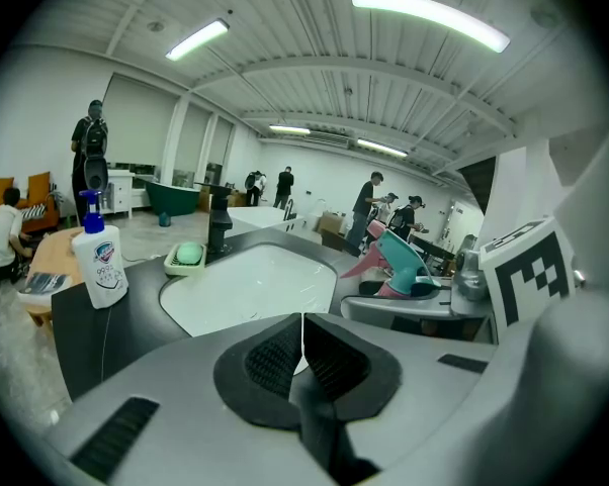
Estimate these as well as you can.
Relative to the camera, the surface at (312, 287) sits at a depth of 0.385 m.
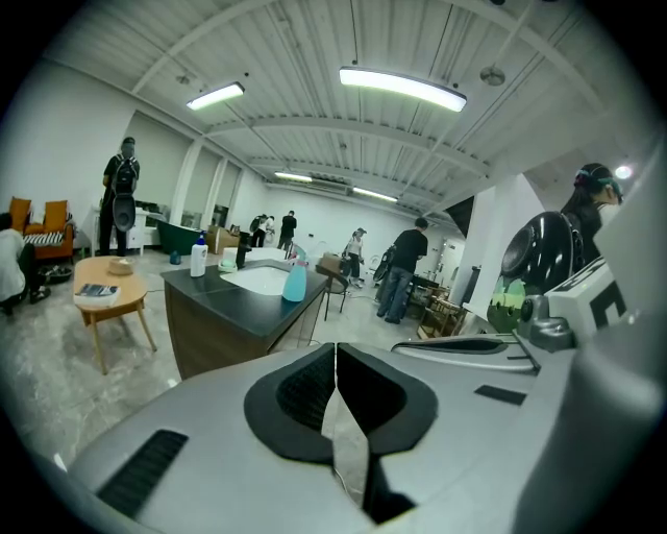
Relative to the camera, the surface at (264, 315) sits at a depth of 0.410 m.
